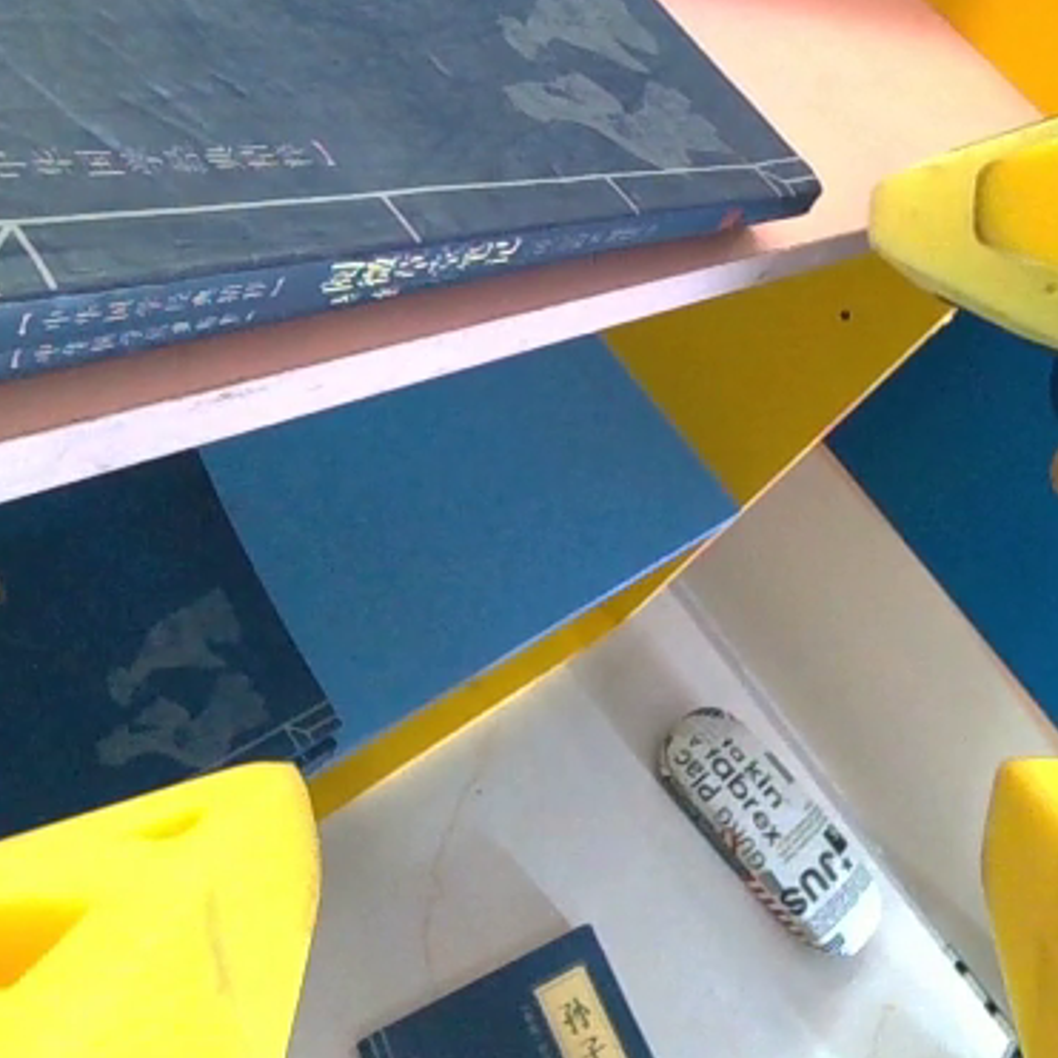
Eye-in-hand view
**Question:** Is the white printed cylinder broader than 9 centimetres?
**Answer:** No

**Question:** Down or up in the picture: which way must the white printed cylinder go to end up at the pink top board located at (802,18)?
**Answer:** up

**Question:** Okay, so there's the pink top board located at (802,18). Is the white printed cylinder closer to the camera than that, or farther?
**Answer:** farther

